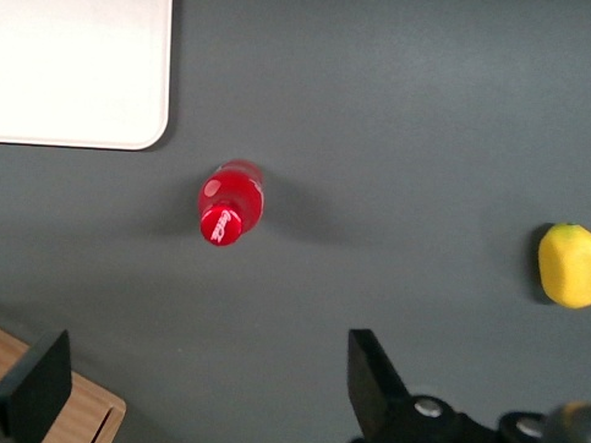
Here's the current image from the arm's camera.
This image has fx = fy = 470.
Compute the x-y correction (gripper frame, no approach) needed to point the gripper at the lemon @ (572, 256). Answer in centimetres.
right: 31.8 cm, down: 5.4 cm

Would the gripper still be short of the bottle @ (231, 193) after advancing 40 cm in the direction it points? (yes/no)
no

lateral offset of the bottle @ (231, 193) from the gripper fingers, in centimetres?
right: 0.8 cm

